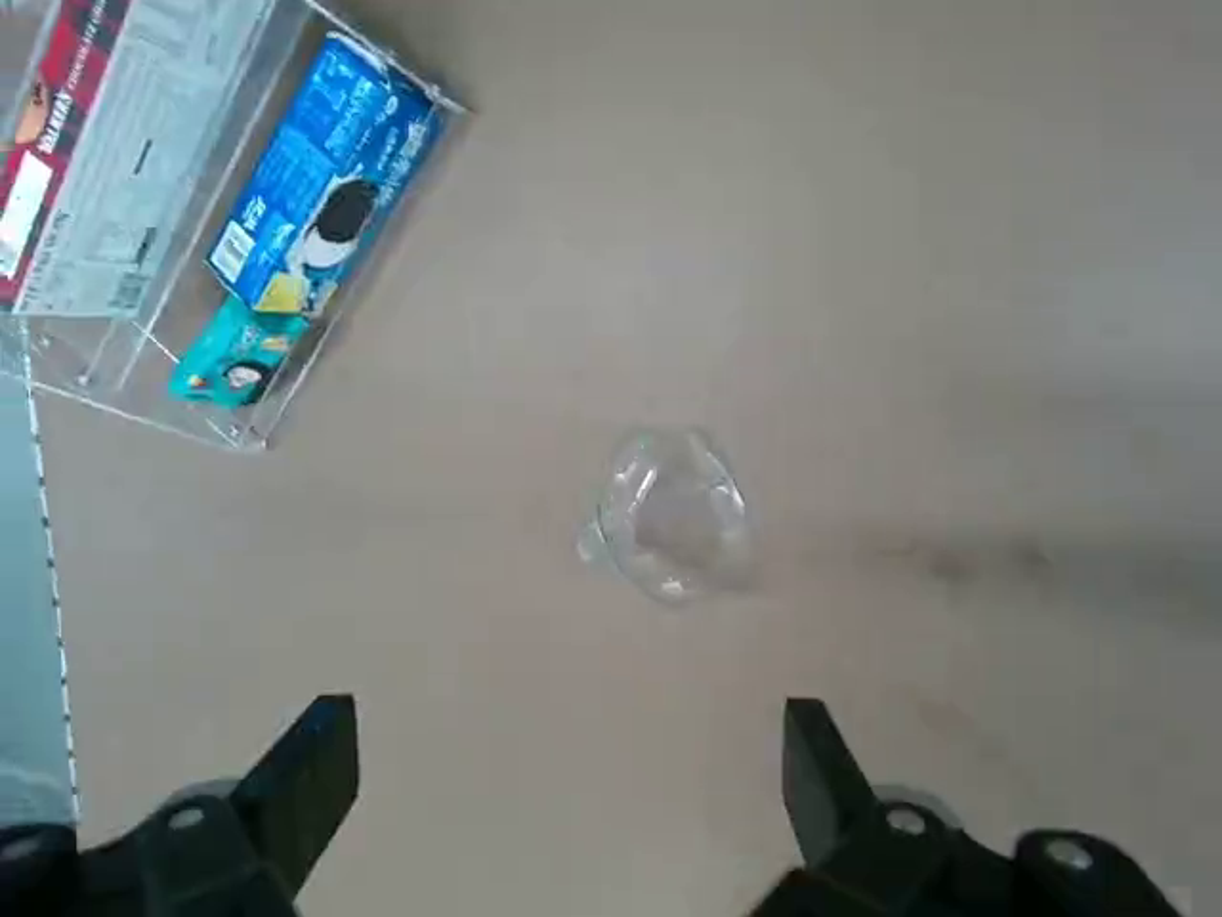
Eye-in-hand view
**Question:** What's the actual width across the funnel at column 669, row 514? (Unit: inches) Tell me briefly.
**Answer:** Maybe 4 inches.

**Question:** i need the depth for the funnel at column 669, row 514
(Unit: inches) Tell me briefly.
**Answer:** Close to 20 inches.

